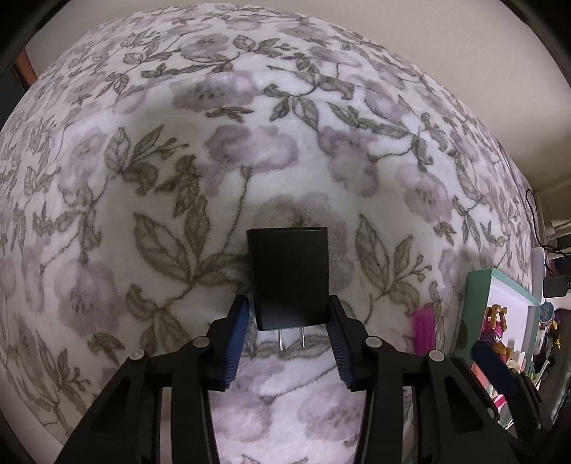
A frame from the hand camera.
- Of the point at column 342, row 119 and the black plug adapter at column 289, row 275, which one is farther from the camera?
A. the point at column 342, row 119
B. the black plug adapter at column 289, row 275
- A.
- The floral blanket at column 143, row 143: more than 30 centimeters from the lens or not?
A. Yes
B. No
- B.
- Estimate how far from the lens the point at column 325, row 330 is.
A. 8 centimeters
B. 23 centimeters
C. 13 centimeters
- C.
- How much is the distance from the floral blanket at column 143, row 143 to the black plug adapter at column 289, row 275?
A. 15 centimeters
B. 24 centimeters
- A.
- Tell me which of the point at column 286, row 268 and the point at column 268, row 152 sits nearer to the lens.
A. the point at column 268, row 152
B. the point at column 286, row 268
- B.
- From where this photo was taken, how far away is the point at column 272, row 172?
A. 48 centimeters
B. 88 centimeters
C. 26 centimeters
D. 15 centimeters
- D.
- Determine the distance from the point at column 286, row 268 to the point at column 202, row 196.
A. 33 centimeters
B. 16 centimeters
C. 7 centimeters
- C.
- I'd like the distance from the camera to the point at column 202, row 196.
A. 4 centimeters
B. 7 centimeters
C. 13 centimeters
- C.
